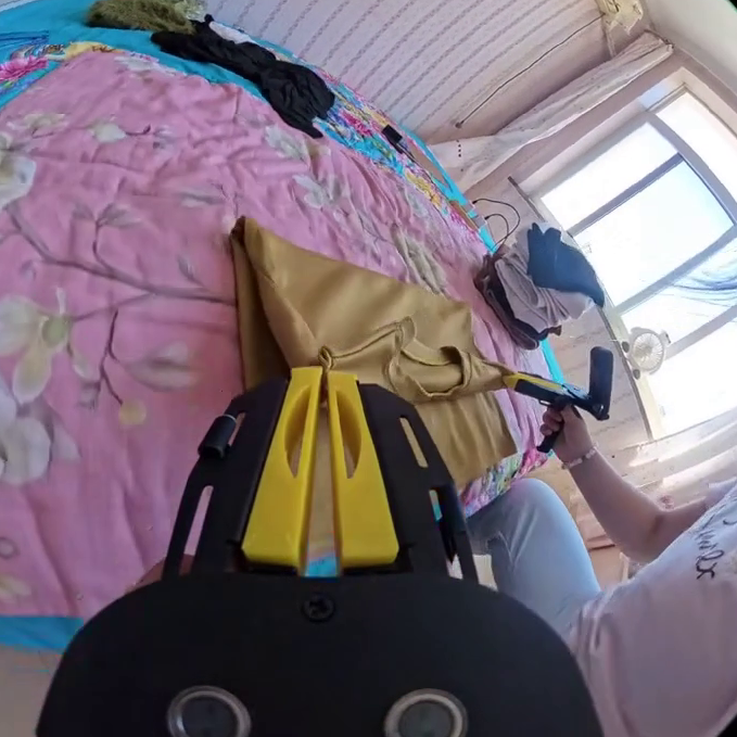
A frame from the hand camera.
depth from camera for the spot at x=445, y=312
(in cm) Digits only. 56.2
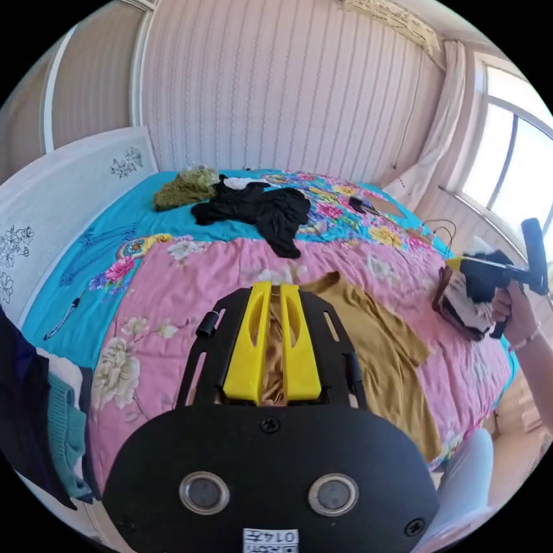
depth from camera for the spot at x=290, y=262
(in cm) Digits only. 65.4
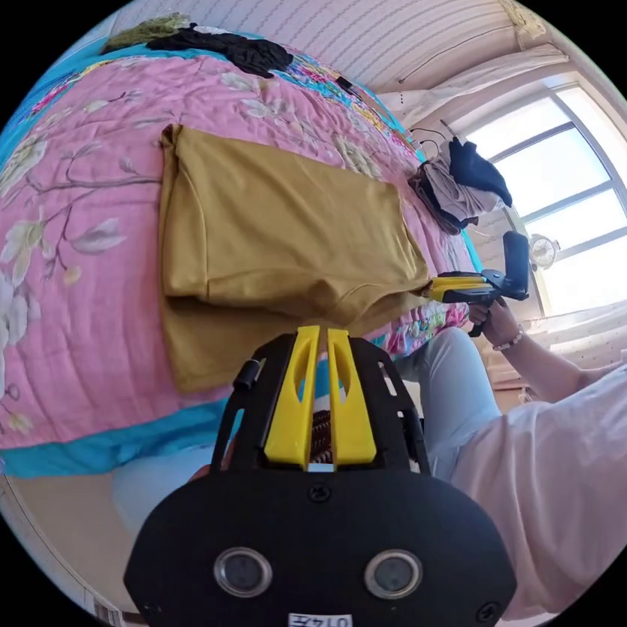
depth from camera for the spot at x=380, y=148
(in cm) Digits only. 62.4
